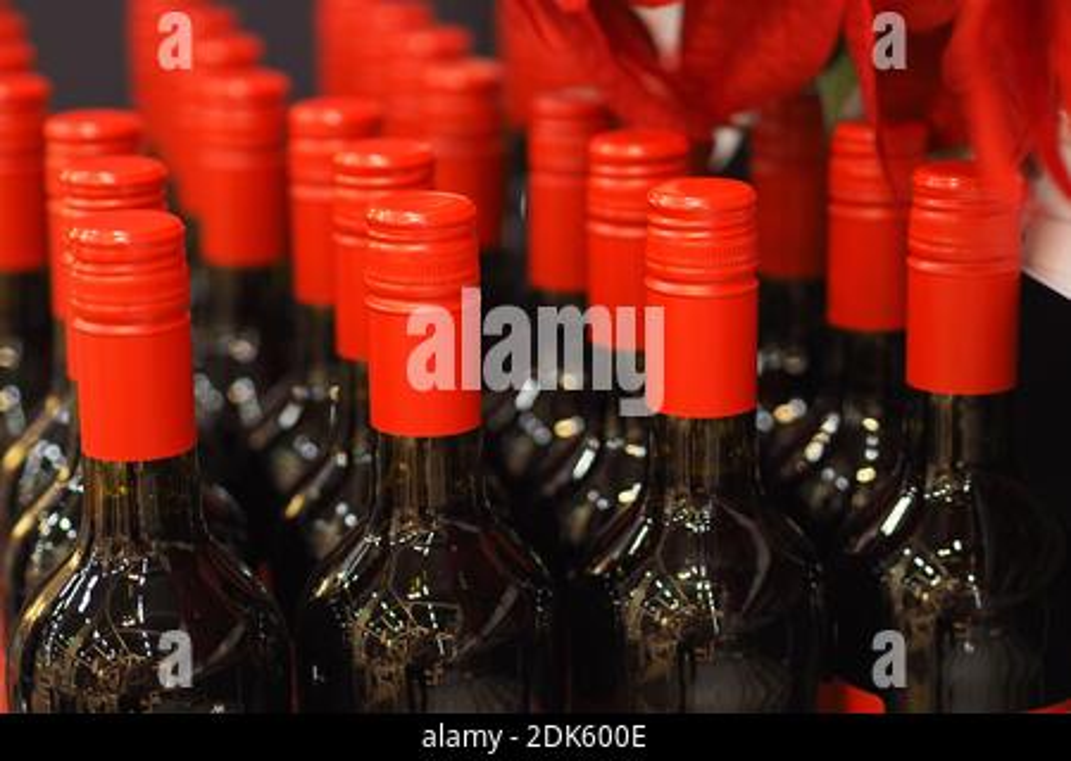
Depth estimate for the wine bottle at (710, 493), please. It's roughly 88.2 cm from the lens.
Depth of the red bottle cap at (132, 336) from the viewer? Estimated at 81.8 cm.
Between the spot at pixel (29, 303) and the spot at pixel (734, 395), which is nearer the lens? The spot at pixel (734, 395) is nearer.
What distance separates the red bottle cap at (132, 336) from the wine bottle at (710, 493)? Around 16.5 cm.
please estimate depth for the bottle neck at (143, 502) Close to 86.4 cm.
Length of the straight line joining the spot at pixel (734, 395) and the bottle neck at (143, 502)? approx 15.6 cm
